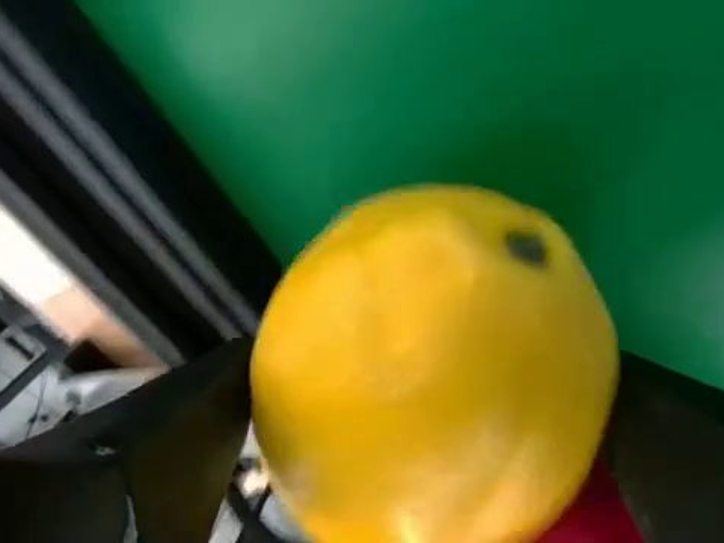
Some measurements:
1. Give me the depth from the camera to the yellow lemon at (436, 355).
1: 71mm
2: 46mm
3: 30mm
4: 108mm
1: 71mm
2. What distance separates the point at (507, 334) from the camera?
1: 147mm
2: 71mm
2: 71mm
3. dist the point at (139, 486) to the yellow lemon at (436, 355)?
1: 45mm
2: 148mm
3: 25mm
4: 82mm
1: 45mm
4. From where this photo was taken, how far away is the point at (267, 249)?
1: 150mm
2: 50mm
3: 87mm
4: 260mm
1: 150mm
